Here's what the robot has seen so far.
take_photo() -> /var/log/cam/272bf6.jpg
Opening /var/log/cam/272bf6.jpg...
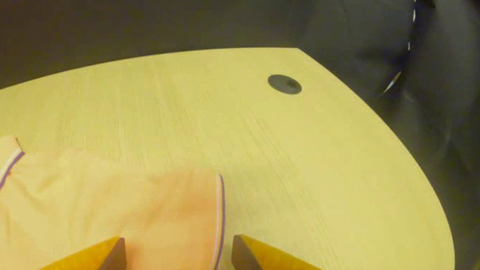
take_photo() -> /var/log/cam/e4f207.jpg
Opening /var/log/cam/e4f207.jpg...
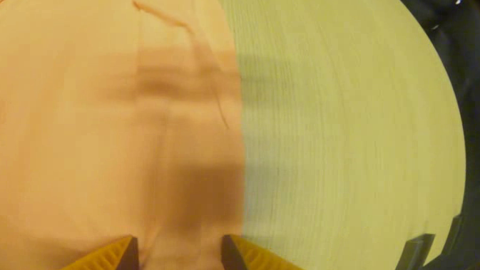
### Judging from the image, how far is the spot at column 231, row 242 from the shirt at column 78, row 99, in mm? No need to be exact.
Roughly 149 mm in a straight line.

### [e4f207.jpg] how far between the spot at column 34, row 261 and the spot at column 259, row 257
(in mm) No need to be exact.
156 mm or so.

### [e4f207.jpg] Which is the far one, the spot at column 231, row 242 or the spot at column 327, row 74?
That would be the spot at column 327, row 74.

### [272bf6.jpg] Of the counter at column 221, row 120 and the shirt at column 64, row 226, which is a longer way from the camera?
It's the counter.

